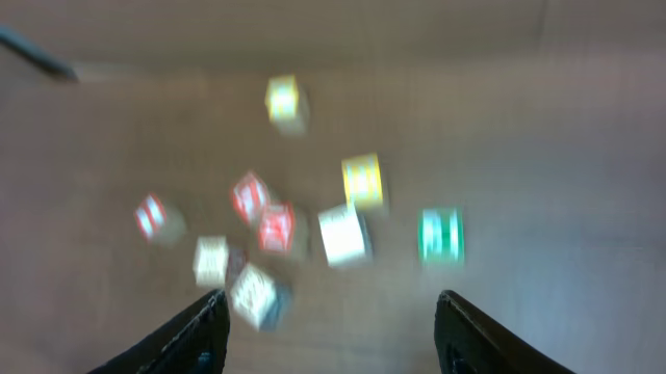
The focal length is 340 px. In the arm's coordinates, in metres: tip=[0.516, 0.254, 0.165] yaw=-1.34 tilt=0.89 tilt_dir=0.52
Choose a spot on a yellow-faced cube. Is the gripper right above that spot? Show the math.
Yellow-faced cube: at (364, 190)
Spot straight below the gripper: (409, 323)
Gap right in the image ≈ -0.023 m
Gap up in the image ≈ 0.096 m
Image right, in the arm's axes = (cos(yaw), sin(yaw)) = (cos(-1.34), sin(-1.34)) = (0.229, -0.973)
Image up, in the arm's axes = (-sin(yaw), cos(yaw)) = (0.973, 0.229)
Move = gap right · image right + gap up · image up = -0.023 · (0.229, -0.973) + 0.096 · (0.973, 0.229) = (0.088, 0.044) m
New position = tip + move = (0.516, 0.254) + (0.088, 0.044) = (0.604, 0.298) m
Length of the move = √(0.088² + 0.044²) = 0.098 m
Lined up (within 0.02 m)? 0.098 ≥ 0.02, so no
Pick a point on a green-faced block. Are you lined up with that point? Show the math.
Green-faced block: at (440, 224)
Spot straight below the gripper: (409, 323)
Gap right in the image ≈ 0.030 m
Gap up in the image ≈ 0.063 m
Image right, in the arm's axes = (cos(yaw), sin(yaw)) = (cos(-1.34), sin(-1.34)) = (0.229, -0.973)
Image up, in the arm's axes = (-sin(yaw), cos(yaw)) = (0.973, 0.229)
Move = gap right · image right + gap up · image up = 0.030 · (0.229, -0.973) + 0.063 · (0.973, 0.229) = (0.068, -0.015) m
New position = tip + move = (0.516, 0.254) + (0.068, -0.015) = (0.584, 0.239) m
Length of the move = √(0.068² + (-0.015)²) = 0.070 m
Lined up (within 0.02 m)? 0.070 ≥ 0.02, so no
